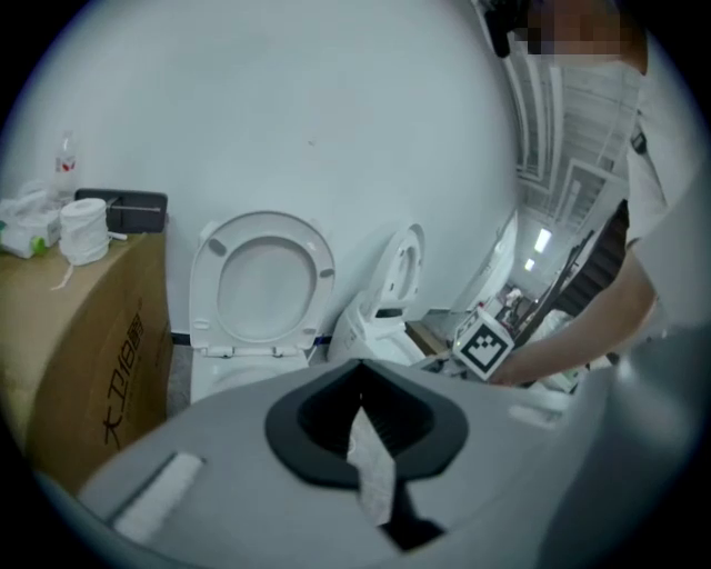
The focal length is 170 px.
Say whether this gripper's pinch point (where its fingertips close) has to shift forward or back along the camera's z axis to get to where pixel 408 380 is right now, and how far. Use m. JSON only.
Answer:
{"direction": "back", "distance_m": 0.033}

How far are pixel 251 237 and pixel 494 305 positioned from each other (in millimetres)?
6421

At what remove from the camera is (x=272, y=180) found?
50.9 cm

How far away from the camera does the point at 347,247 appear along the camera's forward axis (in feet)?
2.76

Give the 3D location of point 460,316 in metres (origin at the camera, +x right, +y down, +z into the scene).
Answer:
(2.179, 0.767, 3.164)

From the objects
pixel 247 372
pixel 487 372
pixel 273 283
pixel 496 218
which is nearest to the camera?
pixel 487 372

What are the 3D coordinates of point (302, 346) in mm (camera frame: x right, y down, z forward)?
(-185, 225, 531)

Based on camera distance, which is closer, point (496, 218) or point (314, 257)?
point (314, 257)

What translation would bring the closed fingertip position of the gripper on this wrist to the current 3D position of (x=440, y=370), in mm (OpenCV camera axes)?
(125, 92, 122)

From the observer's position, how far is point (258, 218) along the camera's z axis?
1.015ft

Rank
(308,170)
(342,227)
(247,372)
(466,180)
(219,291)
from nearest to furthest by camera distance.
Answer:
(219,291) → (247,372) → (308,170) → (342,227) → (466,180)

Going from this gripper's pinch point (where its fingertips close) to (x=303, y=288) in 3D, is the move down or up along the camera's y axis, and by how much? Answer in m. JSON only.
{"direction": "up", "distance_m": 0.030}

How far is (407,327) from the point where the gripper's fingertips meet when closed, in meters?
1.84

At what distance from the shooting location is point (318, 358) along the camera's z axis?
1.06 meters

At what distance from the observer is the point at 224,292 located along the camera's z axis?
334mm

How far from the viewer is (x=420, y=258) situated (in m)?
1.02

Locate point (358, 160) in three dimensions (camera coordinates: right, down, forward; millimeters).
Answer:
(5, -509, 624)

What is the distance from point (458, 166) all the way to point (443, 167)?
19.0 cm

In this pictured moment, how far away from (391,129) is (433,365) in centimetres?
90.8

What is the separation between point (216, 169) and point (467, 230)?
191.8 centimetres

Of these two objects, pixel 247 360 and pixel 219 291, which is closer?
pixel 219 291

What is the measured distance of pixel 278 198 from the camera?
1.814ft

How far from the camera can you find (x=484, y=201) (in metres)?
1.41

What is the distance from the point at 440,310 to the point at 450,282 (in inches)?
22.00

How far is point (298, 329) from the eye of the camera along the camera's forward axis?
48.8cm

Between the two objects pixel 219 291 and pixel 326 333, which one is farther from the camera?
pixel 326 333

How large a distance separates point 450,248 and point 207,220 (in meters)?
1.74
